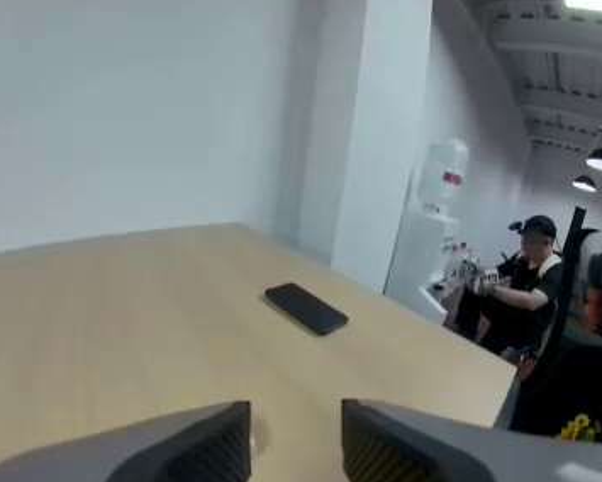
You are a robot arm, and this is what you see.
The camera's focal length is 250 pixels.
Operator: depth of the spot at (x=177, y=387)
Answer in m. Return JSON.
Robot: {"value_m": 0.243}
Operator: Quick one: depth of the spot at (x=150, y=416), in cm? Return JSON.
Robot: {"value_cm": 20.0}
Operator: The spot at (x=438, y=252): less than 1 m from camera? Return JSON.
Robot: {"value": false}
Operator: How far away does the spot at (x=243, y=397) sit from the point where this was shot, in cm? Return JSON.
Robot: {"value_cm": 24.5}
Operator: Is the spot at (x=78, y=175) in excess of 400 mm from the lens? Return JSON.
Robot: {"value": true}
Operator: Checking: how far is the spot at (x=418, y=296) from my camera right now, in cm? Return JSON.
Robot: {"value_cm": 145.4}
